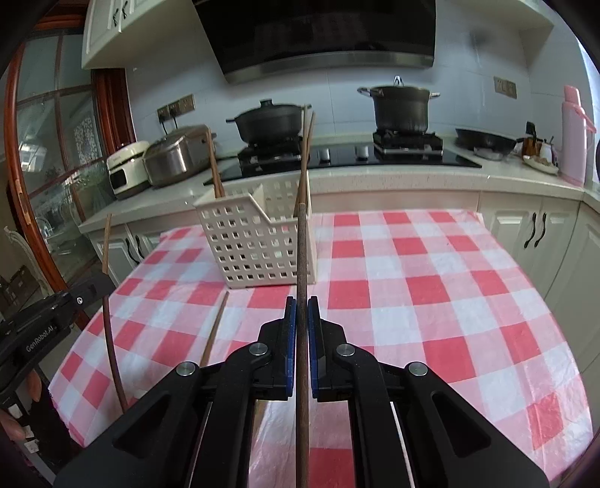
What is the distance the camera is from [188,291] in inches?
14.27

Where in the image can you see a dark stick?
[301, 255]

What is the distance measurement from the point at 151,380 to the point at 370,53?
115.1 centimetres

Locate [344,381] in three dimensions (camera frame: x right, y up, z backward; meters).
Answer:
(0.015, -0.045, -0.068)

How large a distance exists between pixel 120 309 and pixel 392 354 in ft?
1.534

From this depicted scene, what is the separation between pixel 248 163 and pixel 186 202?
0.258m

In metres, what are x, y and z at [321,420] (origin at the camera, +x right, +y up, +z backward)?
(0.019, -0.158, -0.170)

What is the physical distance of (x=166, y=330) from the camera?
288 mm

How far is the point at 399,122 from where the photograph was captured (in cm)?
59.9

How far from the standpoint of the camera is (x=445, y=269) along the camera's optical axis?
313 mm

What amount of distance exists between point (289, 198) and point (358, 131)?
0.807 m

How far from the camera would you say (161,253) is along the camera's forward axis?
510 millimetres

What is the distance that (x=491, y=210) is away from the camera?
477 mm

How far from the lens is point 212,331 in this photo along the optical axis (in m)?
0.282

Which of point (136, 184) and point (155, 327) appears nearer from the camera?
point (155, 327)

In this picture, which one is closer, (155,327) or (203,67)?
(155,327)

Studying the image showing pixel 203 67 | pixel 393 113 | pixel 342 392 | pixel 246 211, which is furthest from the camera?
pixel 203 67

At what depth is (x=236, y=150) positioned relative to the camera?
3.508 ft
